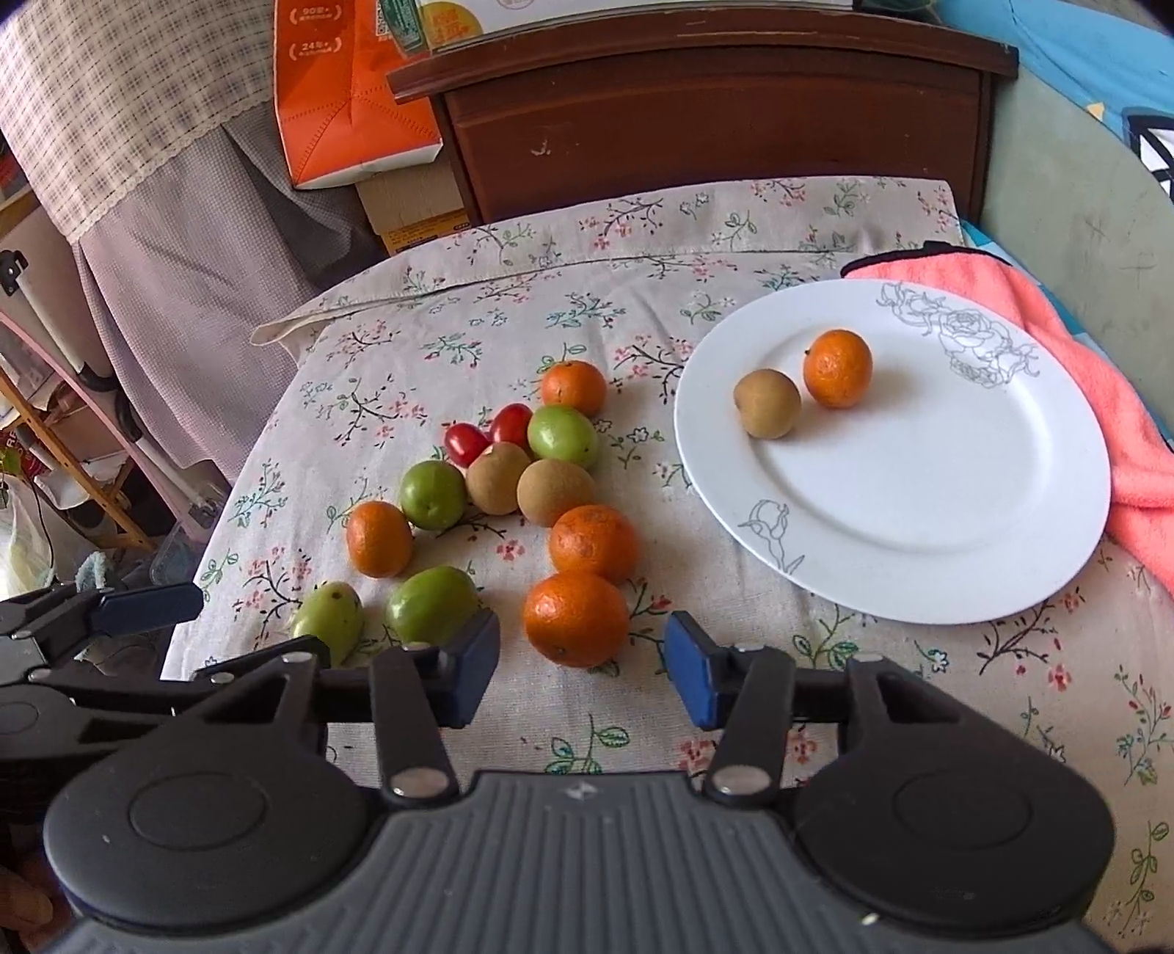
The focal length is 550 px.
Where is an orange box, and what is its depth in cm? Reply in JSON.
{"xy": [340, 120], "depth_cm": 39.8}
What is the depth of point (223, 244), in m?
0.43
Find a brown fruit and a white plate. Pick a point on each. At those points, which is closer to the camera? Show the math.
Brown fruit: at (552, 485), depth ≈ 20.4 cm
White plate: at (955, 498), depth ≈ 17.8 cm
Compare the depths: 17.8 < 20.4
Closer to the camera: white plate
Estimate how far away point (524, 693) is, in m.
0.18
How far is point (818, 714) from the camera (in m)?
0.08
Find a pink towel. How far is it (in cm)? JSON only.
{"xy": [1025, 310], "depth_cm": 22.5}
